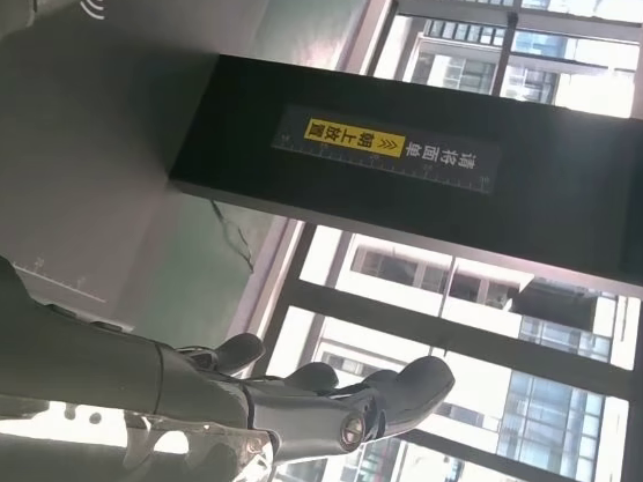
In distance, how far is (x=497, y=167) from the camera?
0.412 meters

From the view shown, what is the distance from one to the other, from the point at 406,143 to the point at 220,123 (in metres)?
0.182

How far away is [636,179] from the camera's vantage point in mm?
385

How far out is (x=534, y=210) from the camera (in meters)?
0.395

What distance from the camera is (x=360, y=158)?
0.441m

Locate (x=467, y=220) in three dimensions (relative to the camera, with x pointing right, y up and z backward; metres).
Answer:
(0.119, 0.017, -0.404)

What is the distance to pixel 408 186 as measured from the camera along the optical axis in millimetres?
424

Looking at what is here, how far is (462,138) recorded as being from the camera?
1.397 ft

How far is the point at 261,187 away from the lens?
454 mm

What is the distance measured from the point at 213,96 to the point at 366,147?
0.168 meters

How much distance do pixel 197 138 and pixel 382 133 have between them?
0.180 meters

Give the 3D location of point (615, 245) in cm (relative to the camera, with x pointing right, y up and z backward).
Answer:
(22.3, -0.4, -37.6)

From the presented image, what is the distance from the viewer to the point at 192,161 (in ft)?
1.569

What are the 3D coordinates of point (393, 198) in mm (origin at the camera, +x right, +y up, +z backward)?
(61, 36, -424)

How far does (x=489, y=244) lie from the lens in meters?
0.395
